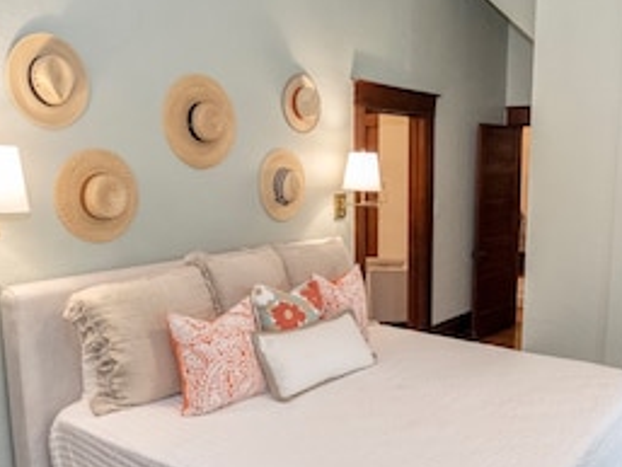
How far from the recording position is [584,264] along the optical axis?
11.5 ft

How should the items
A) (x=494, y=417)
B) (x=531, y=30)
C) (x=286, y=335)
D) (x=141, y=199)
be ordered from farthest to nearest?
(x=531, y=30) > (x=141, y=199) > (x=286, y=335) > (x=494, y=417)

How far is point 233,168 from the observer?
3.38 metres

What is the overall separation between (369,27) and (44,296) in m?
2.58

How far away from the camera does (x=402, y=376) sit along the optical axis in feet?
8.57

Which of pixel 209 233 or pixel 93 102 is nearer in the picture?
pixel 93 102

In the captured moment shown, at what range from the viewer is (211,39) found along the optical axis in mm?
3195

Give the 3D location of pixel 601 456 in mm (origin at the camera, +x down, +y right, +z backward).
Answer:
(740, 970, -1967)

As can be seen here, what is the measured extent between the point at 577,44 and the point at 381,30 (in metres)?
1.27

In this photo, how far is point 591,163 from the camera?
343 cm

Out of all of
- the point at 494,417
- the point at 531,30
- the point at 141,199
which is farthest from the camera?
the point at 531,30

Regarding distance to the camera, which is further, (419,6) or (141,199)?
(419,6)

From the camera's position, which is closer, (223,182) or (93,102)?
(93,102)

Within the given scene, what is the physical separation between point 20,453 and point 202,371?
83 cm

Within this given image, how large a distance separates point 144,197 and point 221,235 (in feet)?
1.61

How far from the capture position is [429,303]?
16.1 ft

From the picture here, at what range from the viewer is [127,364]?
7.99 ft

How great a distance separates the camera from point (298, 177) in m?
3.71

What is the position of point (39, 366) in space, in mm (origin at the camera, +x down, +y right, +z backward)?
(510, -1006, -2511)

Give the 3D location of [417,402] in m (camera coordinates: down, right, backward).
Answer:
(0.64, 0.41, -2.32)

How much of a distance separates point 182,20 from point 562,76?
2.08 m

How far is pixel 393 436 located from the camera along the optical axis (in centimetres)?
204

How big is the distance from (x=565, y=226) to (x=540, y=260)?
0.26 m
